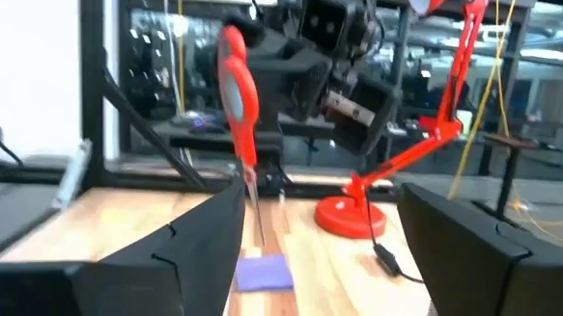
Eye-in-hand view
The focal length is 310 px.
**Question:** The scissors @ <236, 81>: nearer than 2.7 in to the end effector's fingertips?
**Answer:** No

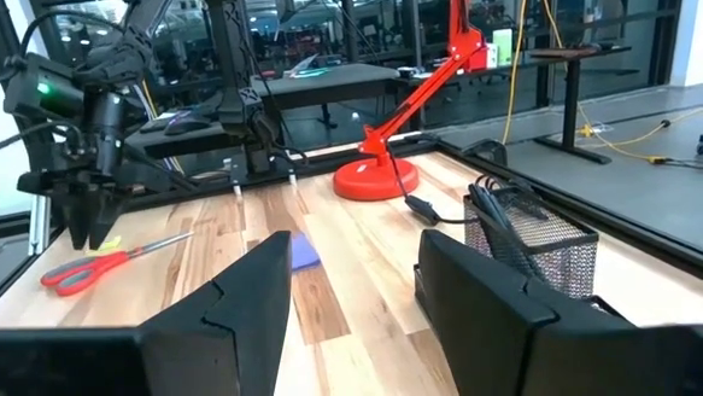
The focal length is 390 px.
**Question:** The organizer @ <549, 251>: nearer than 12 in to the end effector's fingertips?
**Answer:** Yes

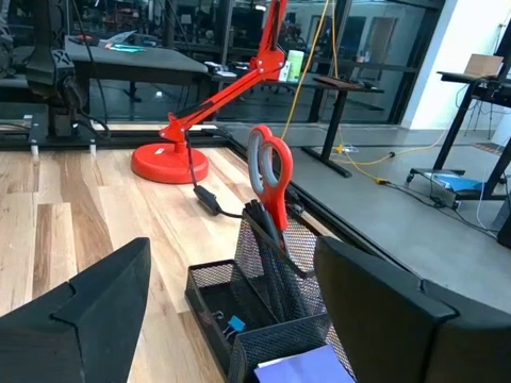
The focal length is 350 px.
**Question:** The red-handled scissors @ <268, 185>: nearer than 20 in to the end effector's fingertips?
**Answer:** Yes

